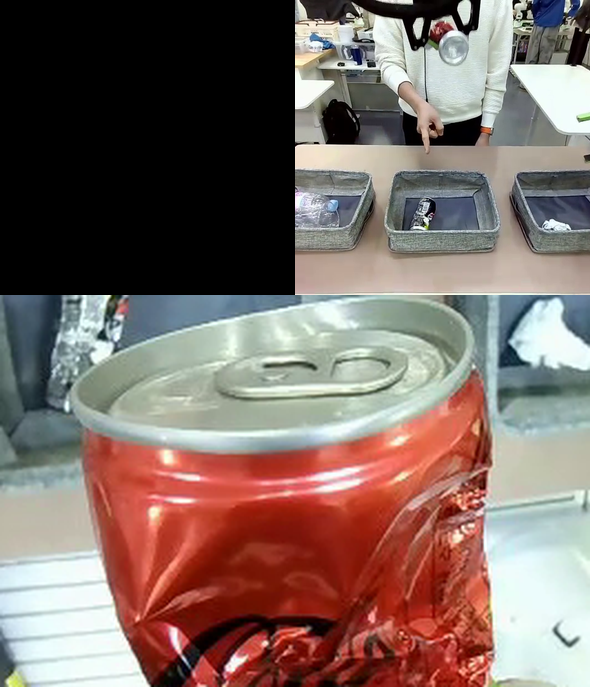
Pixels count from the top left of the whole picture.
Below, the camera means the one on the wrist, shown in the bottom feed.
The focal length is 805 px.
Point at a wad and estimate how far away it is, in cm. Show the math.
Pixel: (551, 335)
Endpoints: (526, 308), (563, 369)
Apparent size = sqrt((563 - 526)**2 + (369 - 308)**2) = 71 px
Real size ~ 5.7 cm
Distance = focal length * real size / apparent size = 805 * 5.7 / 71 = 64.6 cm
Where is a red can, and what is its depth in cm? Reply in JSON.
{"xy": [307, 585], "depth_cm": 9.2}
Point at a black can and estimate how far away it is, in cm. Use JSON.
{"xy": [85, 325], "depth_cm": 51.2}
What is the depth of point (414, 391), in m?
0.094
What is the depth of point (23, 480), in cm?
50.5
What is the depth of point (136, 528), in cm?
8.9
